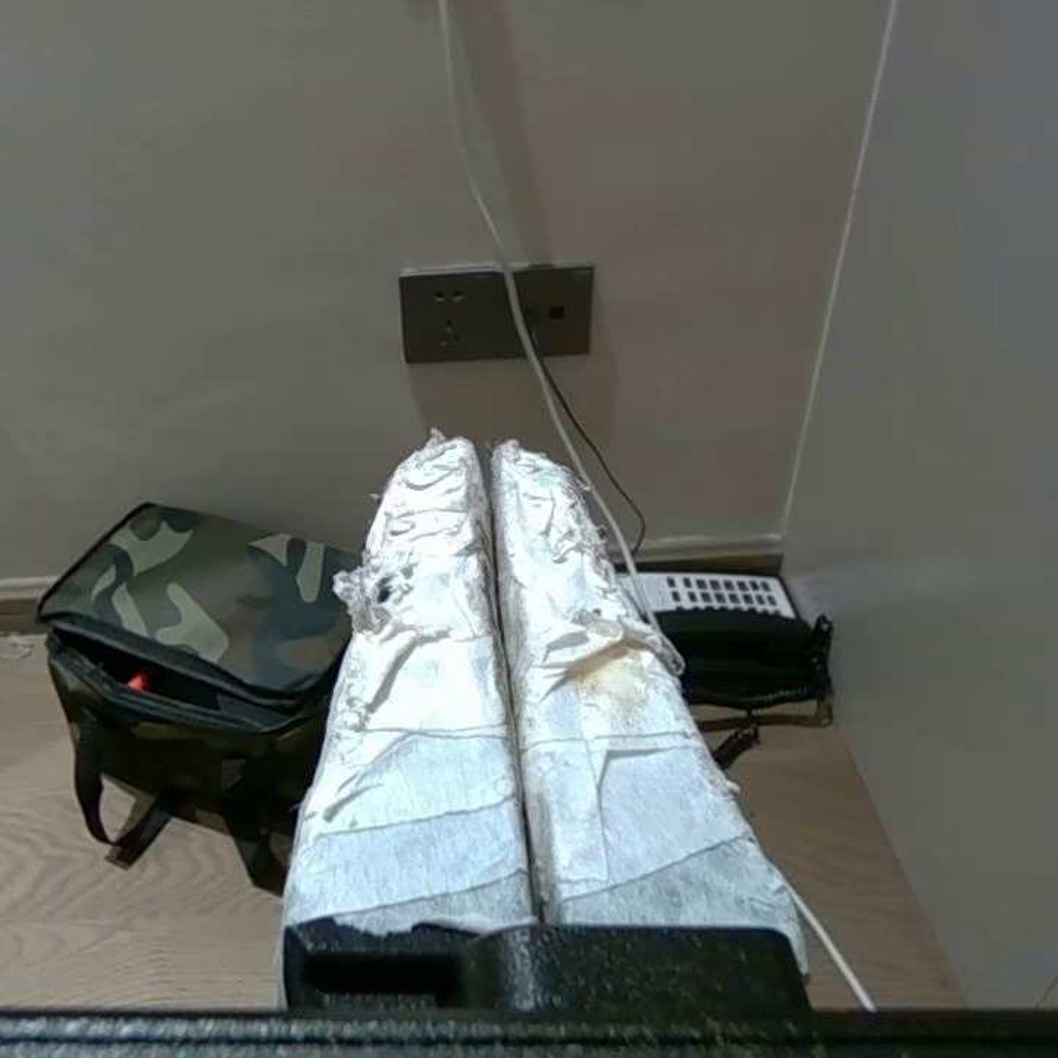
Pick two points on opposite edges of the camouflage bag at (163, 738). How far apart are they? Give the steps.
True span ≈ 33.0 cm
Opposite edges: (134, 859), (219, 517)
Span in pixels = √((219 − 134)² + (859 − 517)²) = 352 px
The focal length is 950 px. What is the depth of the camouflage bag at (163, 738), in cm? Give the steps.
Distance = focal length × true span ÷ span in pixels = 950 × 33.0 ÷ 352 = 89.1 cm
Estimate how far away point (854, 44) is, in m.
0.742
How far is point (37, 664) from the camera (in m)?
1.073
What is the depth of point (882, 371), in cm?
78.8
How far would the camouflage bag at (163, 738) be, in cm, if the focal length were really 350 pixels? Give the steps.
Distance = focal length × true span ÷ span in pixels = 350 × 33.0 ÷ 352 = 32.8 cm
